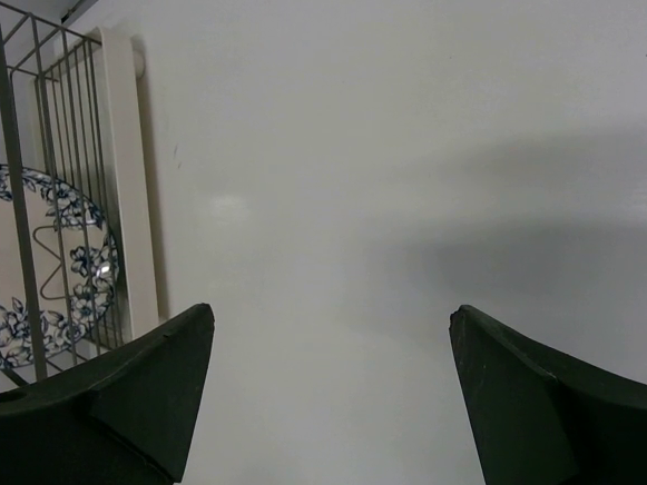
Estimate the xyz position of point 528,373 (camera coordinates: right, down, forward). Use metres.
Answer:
(0.042, 0.027, 0.088)

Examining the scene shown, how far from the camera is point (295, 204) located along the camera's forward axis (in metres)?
0.359

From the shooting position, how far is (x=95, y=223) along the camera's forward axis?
0.514m

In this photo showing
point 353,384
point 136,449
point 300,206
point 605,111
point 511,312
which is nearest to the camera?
point 136,449

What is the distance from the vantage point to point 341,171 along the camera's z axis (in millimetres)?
323

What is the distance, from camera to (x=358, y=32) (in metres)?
0.301

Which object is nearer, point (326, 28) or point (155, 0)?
point (326, 28)

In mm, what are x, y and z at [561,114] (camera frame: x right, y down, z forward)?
(121, -65, 218)

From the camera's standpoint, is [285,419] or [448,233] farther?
[285,419]

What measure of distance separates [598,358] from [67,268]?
20.63 inches

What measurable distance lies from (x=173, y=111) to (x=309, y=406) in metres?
0.336

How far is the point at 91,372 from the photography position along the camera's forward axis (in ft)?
0.295

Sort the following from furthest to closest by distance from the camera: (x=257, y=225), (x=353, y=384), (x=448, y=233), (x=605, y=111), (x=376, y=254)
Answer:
(x=257, y=225)
(x=353, y=384)
(x=376, y=254)
(x=448, y=233)
(x=605, y=111)

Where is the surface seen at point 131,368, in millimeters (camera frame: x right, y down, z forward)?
(-40, 26, 92)

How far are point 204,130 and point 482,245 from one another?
0.304 metres

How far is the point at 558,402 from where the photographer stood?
0.076 meters

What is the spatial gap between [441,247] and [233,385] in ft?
0.934

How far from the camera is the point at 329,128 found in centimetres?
32.7

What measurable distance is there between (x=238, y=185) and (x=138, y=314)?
206 mm

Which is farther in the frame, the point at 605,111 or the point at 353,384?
the point at 353,384

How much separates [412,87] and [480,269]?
0.398ft

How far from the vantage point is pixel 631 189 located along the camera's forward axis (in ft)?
0.656

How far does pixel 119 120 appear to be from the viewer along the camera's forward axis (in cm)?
48.0
